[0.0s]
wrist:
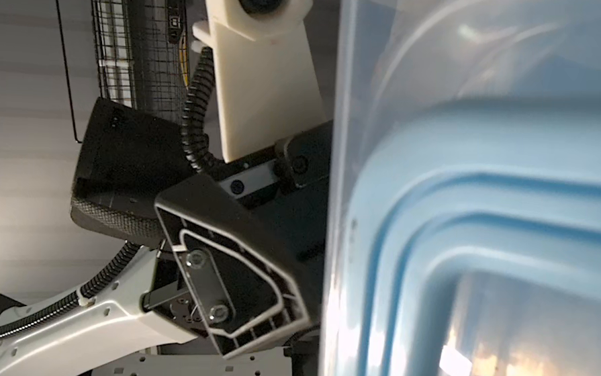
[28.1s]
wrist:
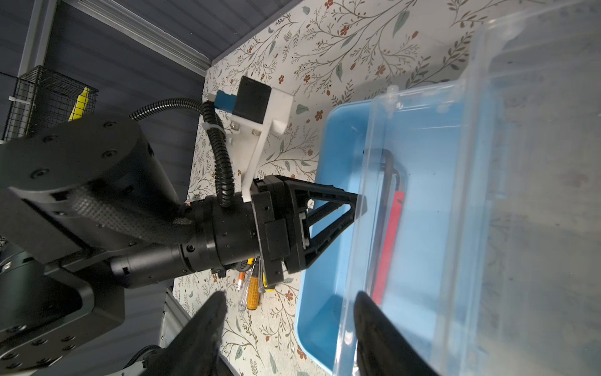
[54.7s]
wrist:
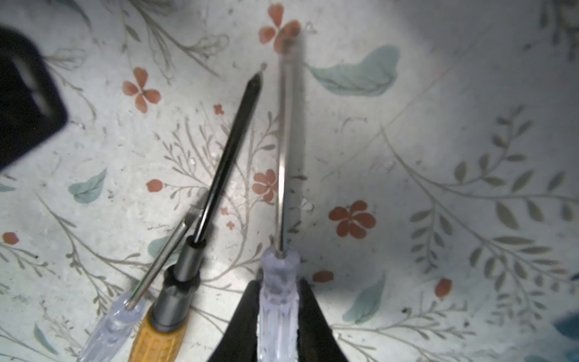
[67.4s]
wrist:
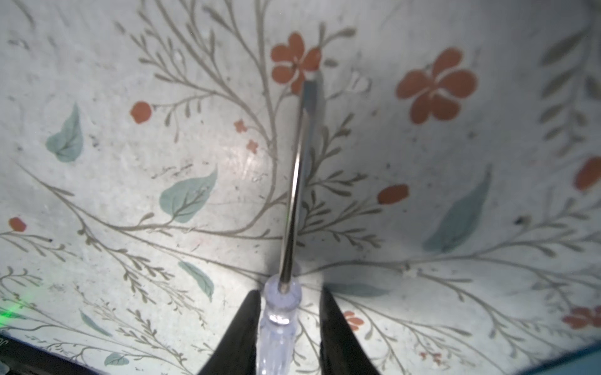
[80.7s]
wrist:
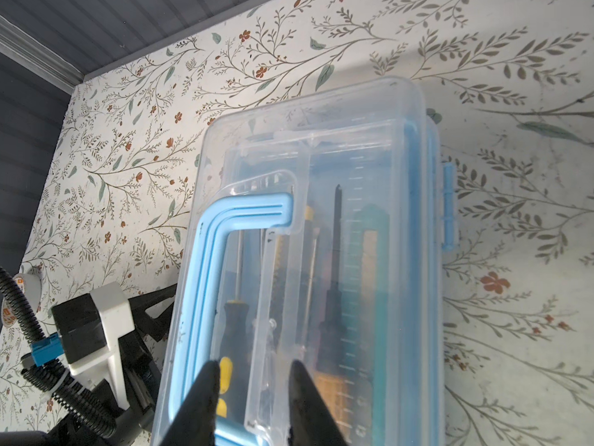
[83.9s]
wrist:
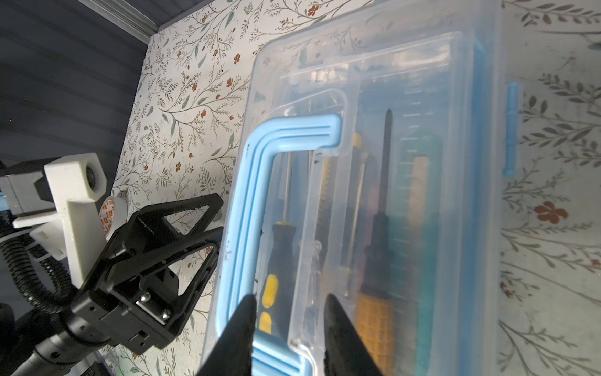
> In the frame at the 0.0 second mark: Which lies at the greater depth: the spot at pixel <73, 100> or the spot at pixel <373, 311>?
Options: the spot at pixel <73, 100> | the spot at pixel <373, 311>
the spot at pixel <73, 100>
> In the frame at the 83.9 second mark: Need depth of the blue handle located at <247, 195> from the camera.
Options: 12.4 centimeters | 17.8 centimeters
12.4 centimeters
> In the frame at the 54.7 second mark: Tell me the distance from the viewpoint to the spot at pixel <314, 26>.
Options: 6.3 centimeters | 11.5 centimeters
6.3 centimeters
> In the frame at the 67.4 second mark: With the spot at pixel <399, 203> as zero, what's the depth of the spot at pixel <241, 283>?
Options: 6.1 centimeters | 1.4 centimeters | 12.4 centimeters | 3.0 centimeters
3.0 centimeters
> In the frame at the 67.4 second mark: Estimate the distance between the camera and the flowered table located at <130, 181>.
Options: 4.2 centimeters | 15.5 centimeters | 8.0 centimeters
8.0 centimeters
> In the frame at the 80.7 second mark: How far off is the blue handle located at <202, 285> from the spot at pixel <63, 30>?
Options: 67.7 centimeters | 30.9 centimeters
67.7 centimeters
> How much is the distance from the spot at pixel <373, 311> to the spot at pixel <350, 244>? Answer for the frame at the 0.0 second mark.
1.1 centimeters
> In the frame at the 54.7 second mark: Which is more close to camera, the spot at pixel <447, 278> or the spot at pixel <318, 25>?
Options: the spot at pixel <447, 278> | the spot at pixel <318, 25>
the spot at pixel <318, 25>
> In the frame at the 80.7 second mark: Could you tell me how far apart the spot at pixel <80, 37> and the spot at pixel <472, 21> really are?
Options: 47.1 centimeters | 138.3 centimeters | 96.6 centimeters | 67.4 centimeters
67.4 centimeters
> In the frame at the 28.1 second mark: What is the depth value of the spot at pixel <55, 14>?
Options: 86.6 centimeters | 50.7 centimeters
50.7 centimeters
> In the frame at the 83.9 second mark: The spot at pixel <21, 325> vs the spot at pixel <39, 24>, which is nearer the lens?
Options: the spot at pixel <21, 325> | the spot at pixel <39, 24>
the spot at pixel <21, 325>
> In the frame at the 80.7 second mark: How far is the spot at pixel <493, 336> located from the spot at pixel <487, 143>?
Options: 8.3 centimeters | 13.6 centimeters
13.6 centimeters
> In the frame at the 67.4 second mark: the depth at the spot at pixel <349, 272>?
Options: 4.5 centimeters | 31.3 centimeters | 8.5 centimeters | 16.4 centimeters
8.5 centimeters
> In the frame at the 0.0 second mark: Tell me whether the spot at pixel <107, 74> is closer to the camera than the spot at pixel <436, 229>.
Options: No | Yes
No
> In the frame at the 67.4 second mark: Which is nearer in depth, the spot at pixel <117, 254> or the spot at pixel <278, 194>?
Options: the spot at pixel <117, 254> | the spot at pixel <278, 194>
the spot at pixel <278, 194>
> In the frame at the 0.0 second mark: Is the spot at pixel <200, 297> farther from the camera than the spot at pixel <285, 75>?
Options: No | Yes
No
